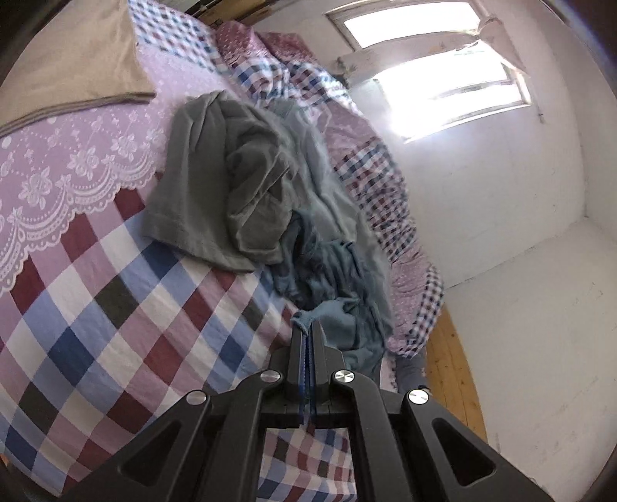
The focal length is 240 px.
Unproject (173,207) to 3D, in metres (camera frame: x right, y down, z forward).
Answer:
(-0.099, -0.047, 0.158)

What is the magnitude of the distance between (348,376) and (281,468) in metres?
0.196

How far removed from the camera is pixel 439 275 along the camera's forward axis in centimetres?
110.7

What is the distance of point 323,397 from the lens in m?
0.073

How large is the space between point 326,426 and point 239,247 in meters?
0.188

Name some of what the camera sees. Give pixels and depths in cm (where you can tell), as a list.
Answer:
- blue garment (332, 278)
- grey garment (216, 185): 21.7 cm
- beige pillow (77, 58)
- checked bedspread (116, 309): 11.2 cm

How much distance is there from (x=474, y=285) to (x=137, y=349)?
2.001 metres

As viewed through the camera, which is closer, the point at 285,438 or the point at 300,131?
the point at 285,438

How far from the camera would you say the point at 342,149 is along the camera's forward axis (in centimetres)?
77.0

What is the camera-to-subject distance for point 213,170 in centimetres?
21.5

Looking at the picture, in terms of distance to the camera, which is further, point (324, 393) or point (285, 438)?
point (285, 438)

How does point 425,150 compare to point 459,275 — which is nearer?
point 425,150

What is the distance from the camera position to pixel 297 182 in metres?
0.419

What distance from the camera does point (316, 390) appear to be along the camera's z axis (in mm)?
74

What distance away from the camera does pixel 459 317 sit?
139.6cm

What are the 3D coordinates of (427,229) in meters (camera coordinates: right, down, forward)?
(0.819, -0.258, 1.422)

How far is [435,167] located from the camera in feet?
3.946

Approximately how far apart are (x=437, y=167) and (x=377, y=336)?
1167 mm
